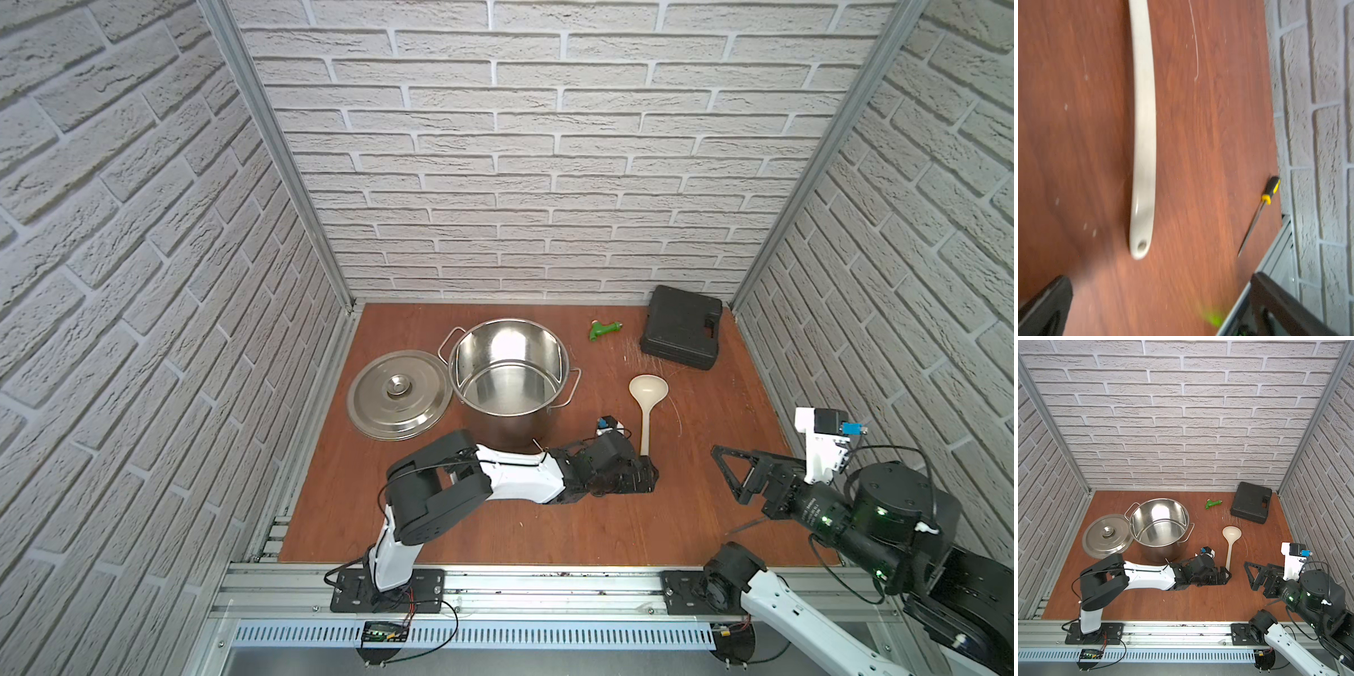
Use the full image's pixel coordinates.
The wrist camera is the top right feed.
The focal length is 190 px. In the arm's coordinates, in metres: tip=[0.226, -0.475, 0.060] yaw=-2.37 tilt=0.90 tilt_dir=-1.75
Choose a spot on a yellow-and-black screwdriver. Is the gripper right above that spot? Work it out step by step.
Yellow-and-black screwdriver: at (1271, 187)
Where the gripper would land: (1117, 254)
Gap right in the image ≈ 0.308 m
Gap up in the image ≈ 0.024 m
Image right, in the arm's axes = (cos(yaw), sin(yaw)) = (cos(-2.37), sin(-2.37)) = (-0.717, -0.697)
Image up, in the arm's axes = (-sin(yaw), cos(yaw)) = (0.697, -0.717)
Move = gap right · image right + gap up · image up = 0.308 · (-0.717, -0.697) + 0.024 · (0.697, -0.717) = (-0.204, -0.232) m
Target = tip + move = (0.226, -0.475) + (-0.204, -0.232) = (0.022, -0.707) m
Distance to move = √((-0.204)² + (-0.232)²) = 0.309 m
Lined up (within 0.02 m)? 0.309 ≥ 0.02, so no
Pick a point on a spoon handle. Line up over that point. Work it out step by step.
Spoon handle: at (1144, 131)
Where the gripper would land: (1117, 254)
Gap right in the image ≈ 0.012 m
Gap up in the image ≈ 0.077 m
Image right, in the arm's axes = (cos(yaw), sin(yaw)) = (cos(-2.37), sin(-2.37)) = (-0.717, -0.697)
Image up, in the arm's axes = (-sin(yaw), cos(yaw)) = (0.697, -0.717)
Move = gap right · image right + gap up · image up = 0.012 · (-0.717, -0.697) + 0.077 · (0.697, -0.717) = (0.045, -0.064) m
Target = tip + move = (0.226, -0.475) + (0.045, -0.064) = (0.271, -0.539) m
Distance to move = √(0.045² + (-0.064)²) = 0.078 m
Lined up already (within 0.02 m)? 0.078 ≥ 0.02, so no
